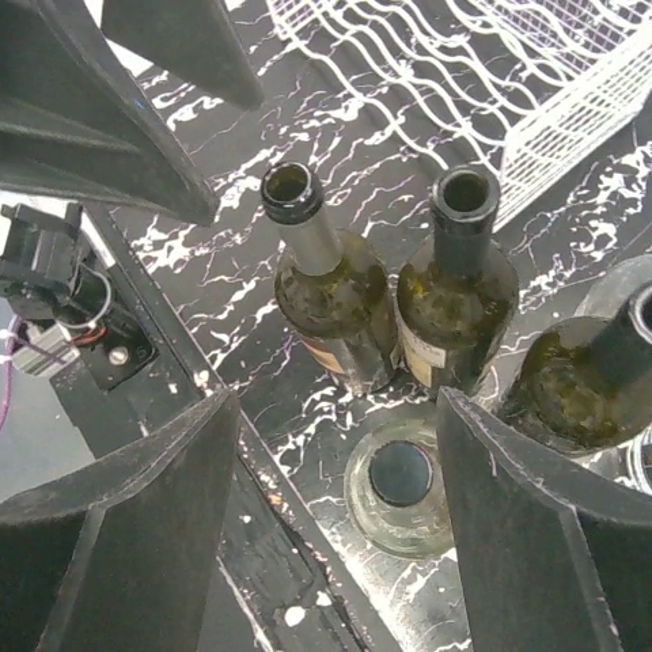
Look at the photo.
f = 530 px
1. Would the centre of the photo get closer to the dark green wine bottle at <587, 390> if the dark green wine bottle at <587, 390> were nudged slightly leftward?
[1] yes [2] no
[1] yes
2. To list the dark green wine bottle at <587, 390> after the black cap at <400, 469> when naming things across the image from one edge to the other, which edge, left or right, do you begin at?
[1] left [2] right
[1] left
